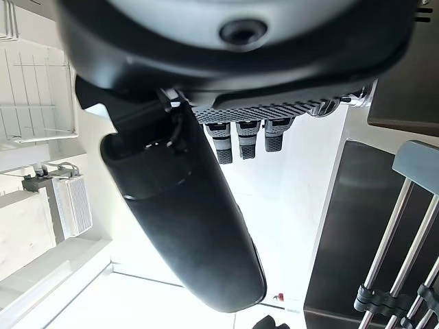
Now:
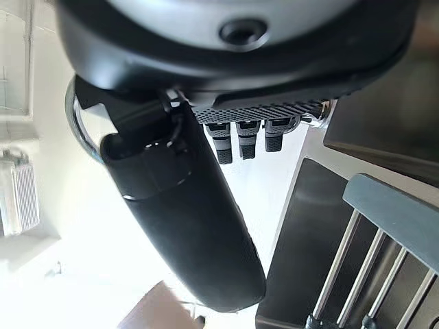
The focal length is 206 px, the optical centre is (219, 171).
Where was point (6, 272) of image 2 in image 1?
[68, 272]
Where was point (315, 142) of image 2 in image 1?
[358, 122]
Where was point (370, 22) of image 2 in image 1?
on the gripper
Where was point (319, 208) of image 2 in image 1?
[367, 193]
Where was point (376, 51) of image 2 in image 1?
on the gripper
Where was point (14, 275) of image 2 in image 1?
[75, 274]
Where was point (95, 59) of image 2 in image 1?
on the gripper
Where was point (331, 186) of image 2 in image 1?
[379, 167]
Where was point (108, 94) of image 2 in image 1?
on the gripper
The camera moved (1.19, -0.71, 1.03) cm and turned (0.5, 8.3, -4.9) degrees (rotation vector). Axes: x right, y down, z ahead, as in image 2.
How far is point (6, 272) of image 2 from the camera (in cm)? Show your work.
Match in image 1: (68, 272)
Lens distortion: small
Without the rotation = (68, 272) rotated by (-0.5, -8.3, 4.9) degrees = (6, 272)
Disparity in x = 6 - 6 = 0 px, too small to triangulate
Depth ~ 119.1 cm
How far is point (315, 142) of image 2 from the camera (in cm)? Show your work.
Match in image 1: (358, 122)
Lens distortion: small
Without the rotation = (358, 122) rotated by (-0.5, -8.3, 4.9) degrees = (321, 138)
Disparity in x = 321 - 315 = 6 px, too small to triangulate
Depth ~ 30.4 cm
